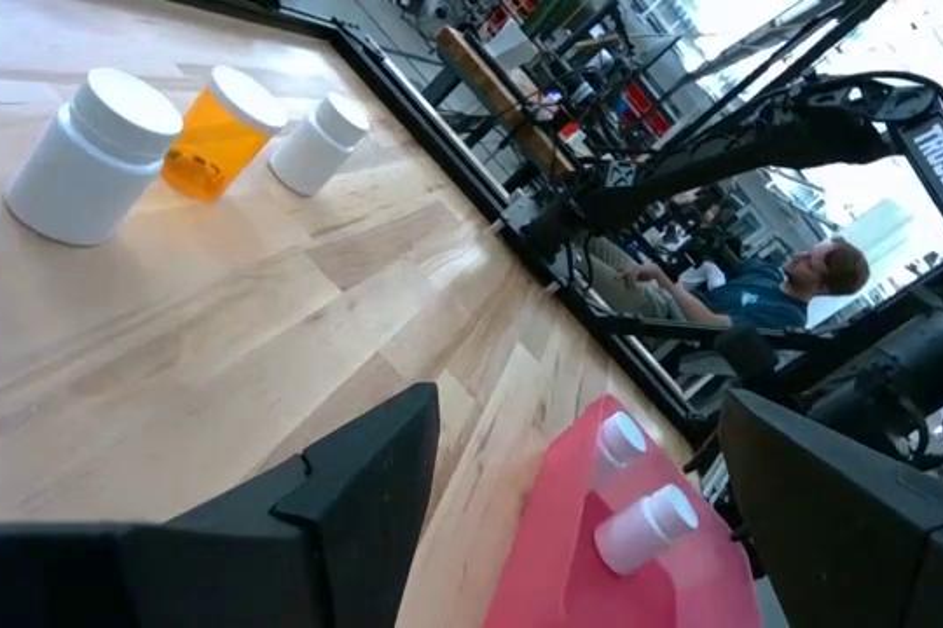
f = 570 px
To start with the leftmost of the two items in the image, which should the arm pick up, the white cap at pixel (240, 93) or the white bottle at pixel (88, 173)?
The white bottle

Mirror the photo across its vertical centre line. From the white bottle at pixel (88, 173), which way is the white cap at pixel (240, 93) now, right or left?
Left

